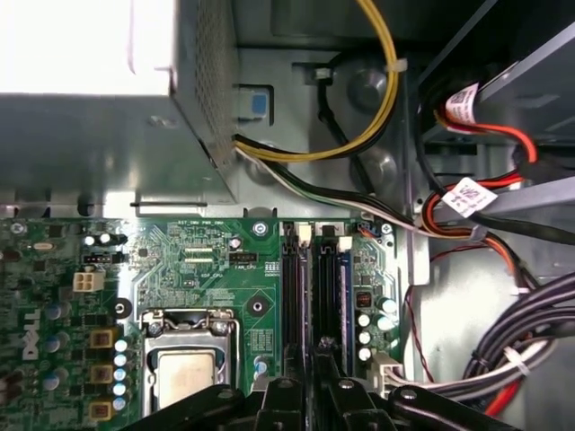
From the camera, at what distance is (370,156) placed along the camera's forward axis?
0.725 ft

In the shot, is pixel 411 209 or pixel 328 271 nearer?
pixel 328 271

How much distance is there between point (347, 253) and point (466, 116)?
0.277 feet

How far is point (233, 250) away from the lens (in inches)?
7.88

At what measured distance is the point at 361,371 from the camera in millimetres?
188

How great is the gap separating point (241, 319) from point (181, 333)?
0.107 ft

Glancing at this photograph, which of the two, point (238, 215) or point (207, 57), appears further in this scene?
point (238, 215)

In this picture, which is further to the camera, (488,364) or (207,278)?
(207,278)

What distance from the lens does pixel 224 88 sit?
5.56 inches

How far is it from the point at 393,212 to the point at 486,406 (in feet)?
0.33

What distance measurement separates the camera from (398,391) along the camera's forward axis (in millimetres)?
99

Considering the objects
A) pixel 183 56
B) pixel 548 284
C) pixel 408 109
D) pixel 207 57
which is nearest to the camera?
pixel 183 56

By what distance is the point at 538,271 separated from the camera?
0.544 feet

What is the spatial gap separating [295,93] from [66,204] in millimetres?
149

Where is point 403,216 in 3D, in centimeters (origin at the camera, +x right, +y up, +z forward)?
(6.5, 0.2, 19.7)

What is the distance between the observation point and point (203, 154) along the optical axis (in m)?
0.10

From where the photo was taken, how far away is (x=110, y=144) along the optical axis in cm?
9.1

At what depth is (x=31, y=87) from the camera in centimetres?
6.1

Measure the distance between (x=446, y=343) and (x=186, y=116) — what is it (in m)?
0.21

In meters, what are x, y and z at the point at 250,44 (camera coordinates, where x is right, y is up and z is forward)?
(-0.022, 0.110, 0.221)

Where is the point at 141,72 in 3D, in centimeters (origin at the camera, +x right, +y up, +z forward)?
(-2.5, 2.6, 6.2)

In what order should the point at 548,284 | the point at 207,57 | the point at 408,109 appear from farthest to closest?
1. the point at 408,109
2. the point at 548,284
3. the point at 207,57

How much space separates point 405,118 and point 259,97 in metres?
0.09
